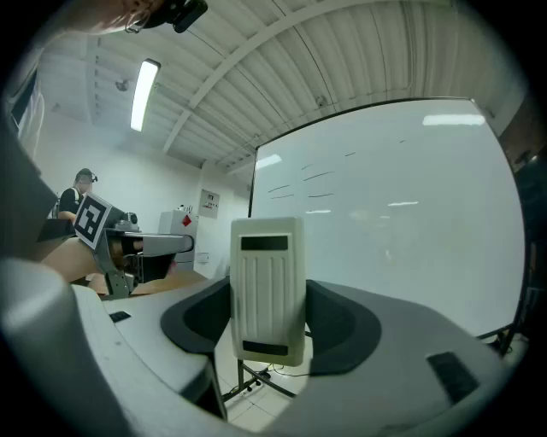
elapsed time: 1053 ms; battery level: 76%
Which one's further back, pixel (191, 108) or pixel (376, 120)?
Pixel (191, 108)
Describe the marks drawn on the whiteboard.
There are a few short, dark, roughly horizontal lines on it.
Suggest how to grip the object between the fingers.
Hold it firmly by its two sides.
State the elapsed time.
The elapsed time is 1053 ms.
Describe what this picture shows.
A gripper holds a cream-coloured ribbed block in front of a large whiteboard in a white-walled room, with a person and some equipment off to the left.
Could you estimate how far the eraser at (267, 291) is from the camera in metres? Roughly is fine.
0.09 m
